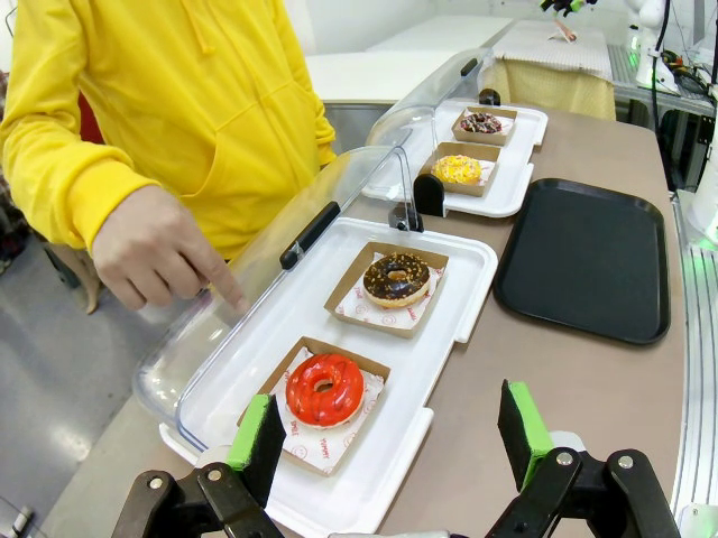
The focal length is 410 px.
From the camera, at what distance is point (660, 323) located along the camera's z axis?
1.477 feet

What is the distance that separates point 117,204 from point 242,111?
1.107 feet

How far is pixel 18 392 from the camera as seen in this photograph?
1822 mm

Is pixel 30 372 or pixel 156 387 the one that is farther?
pixel 30 372

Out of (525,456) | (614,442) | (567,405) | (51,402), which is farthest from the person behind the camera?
(51,402)

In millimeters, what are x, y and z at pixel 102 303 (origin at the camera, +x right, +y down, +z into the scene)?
(-1651, 181, 2261)

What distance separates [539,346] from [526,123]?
64.5 cm

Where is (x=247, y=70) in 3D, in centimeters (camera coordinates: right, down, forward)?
(-16.9, -31.1, 54.7)

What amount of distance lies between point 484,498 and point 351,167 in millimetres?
412

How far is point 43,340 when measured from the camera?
6.964ft

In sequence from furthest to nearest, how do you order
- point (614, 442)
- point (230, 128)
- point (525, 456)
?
point (230, 128), point (614, 442), point (525, 456)

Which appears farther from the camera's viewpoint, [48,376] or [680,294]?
[48,376]

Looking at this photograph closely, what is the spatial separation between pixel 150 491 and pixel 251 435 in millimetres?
38

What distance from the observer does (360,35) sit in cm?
192.6

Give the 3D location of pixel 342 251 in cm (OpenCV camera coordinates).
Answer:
(-2.6, -3.8, 66.1)

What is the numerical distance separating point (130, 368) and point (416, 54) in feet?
6.641

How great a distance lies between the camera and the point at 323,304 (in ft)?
1.936

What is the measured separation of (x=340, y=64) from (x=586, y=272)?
4.597ft

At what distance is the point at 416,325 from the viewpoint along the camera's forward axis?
0.505 m

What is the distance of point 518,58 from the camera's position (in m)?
1.434

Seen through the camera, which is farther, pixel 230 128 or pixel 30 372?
pixel 30 372

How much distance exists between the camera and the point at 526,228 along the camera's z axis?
631 mm

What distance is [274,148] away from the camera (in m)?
0.633
